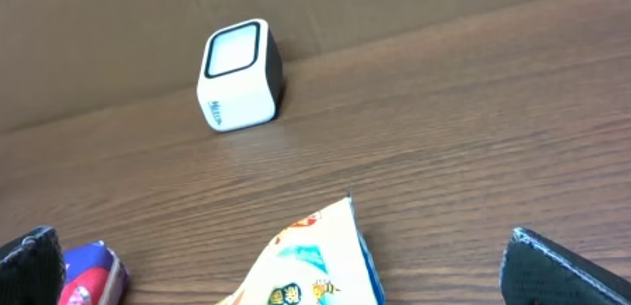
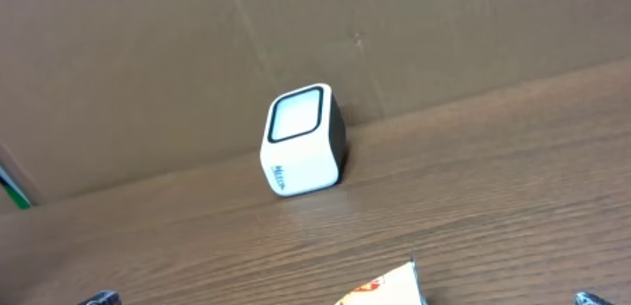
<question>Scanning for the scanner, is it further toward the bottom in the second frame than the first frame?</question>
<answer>yes</answer>
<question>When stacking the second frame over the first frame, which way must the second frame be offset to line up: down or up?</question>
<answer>up</answer>
